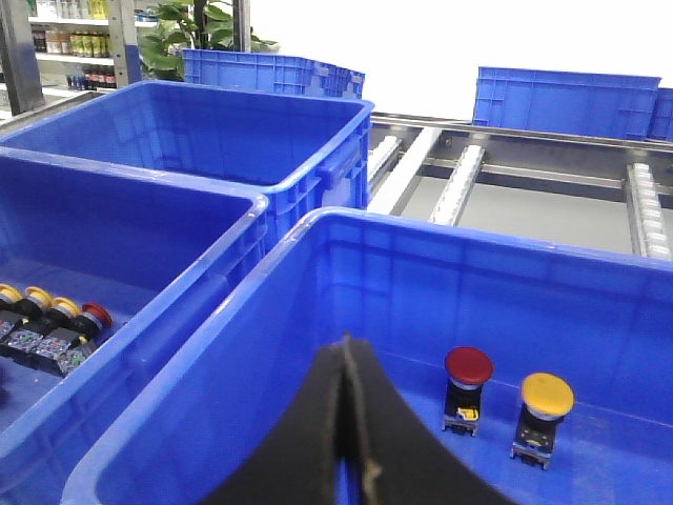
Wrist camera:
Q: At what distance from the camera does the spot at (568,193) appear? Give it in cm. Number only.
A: 93.6
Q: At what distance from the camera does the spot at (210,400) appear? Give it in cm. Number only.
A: 30.8
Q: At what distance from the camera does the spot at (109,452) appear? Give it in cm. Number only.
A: 23.8
